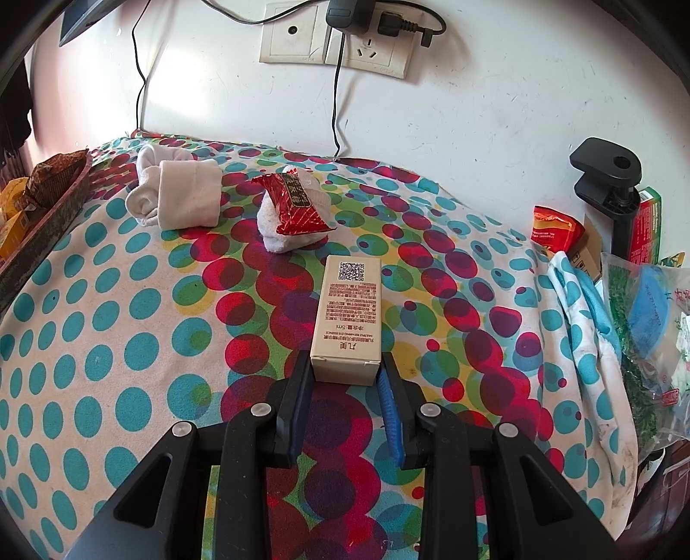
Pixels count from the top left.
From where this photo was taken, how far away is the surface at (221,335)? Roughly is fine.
about 131mm
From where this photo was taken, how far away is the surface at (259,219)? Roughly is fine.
about 164mm
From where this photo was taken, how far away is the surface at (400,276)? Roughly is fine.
about 180mm
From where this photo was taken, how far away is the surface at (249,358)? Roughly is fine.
about 127mm
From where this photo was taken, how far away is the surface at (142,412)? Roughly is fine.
about 94mm
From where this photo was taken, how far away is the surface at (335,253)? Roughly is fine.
about 185mm
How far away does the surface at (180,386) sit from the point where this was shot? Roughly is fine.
about 109mm
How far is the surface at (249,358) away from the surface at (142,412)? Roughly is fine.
about 67mm
